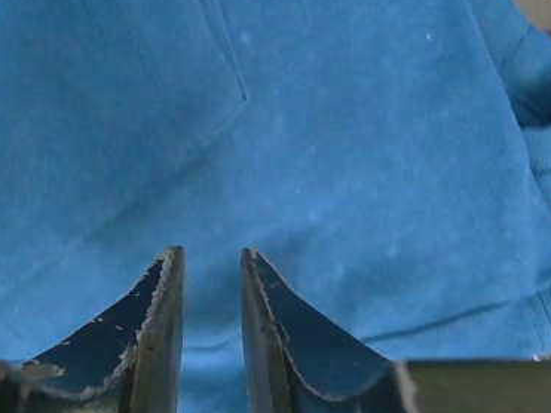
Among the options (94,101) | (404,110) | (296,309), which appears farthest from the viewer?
(404,110)

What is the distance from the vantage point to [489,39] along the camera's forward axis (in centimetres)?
17.2

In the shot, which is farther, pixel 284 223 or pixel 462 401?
pixel 284 223

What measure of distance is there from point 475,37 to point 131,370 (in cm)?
13.6

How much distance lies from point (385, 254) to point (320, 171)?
0.04m

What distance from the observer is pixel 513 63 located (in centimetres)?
17.8

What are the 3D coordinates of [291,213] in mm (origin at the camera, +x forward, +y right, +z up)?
(176, 4, -2)

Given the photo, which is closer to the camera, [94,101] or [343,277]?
[94,101]

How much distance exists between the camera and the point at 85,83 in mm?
143

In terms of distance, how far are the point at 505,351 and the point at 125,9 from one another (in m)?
0.16

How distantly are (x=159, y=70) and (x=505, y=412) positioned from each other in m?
0.13

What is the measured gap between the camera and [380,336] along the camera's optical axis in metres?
0.19

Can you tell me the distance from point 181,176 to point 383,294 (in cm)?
7.5

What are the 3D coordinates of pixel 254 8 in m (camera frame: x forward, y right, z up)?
(0.150, -0.006, 0.052)

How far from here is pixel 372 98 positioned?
0.549ft

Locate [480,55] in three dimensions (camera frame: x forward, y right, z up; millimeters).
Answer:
(167, 57, 42)

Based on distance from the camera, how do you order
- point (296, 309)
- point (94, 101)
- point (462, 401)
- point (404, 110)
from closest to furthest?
1. point (462, 401)
2. point (296, 309)
3. point (94, 101)
4. point (404, 110)

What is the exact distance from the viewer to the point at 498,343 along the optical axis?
0.19m

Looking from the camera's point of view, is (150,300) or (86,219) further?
(86,219)

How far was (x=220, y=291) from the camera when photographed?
0.582 feet

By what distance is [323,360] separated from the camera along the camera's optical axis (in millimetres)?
80

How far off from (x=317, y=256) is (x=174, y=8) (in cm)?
8.5

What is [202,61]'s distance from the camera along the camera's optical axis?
0.15m
